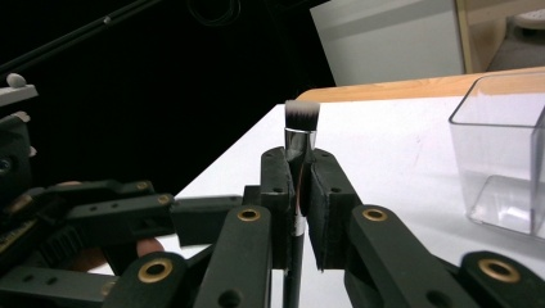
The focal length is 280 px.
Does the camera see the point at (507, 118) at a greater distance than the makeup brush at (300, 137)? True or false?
True
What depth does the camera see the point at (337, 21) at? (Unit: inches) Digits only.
59.9
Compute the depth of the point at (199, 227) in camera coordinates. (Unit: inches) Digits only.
4.5
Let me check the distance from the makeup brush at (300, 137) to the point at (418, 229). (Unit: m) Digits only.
0.206
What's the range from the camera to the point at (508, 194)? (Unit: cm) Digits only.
19.1
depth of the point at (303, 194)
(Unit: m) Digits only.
0.100
